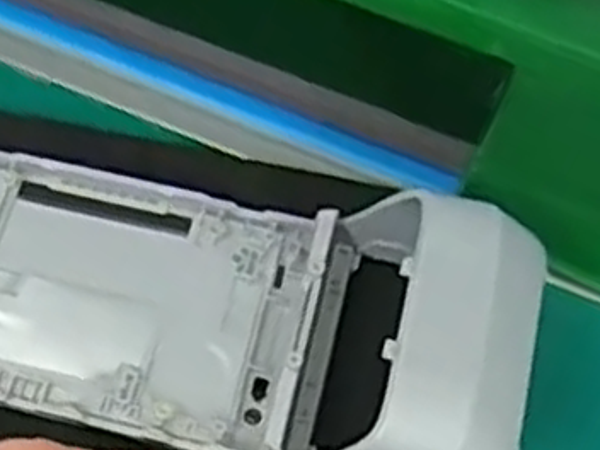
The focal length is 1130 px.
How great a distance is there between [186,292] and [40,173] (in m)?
0.064

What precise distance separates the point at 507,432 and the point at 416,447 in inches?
1.05

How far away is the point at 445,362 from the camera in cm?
29.4

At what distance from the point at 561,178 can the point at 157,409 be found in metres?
0.134

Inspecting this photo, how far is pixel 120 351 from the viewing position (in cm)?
33.3

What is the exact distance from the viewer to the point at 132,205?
1.183 ft

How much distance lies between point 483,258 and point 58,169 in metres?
0.140

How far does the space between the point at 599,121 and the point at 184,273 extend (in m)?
0.126

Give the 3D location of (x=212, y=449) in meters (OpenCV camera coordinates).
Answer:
(-0.025, 0.064, 0.320)

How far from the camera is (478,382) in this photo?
0.957ft

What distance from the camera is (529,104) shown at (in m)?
0.323

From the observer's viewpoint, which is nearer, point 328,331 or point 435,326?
point 435,326

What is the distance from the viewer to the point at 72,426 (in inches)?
12.54

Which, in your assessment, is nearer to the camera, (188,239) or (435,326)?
(435,326)

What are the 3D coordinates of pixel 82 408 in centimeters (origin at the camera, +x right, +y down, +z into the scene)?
(-6.3, 5.3, 32.2)

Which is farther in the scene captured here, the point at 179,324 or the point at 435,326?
the point at 179,324

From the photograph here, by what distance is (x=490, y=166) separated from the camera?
34.4 centimetres

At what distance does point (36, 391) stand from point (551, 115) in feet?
0.542

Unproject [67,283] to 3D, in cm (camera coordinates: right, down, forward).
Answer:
(-7.2, 1.8, 34.7)

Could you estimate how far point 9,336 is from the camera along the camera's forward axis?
0.334 metres

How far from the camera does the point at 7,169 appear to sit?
35.9 cm
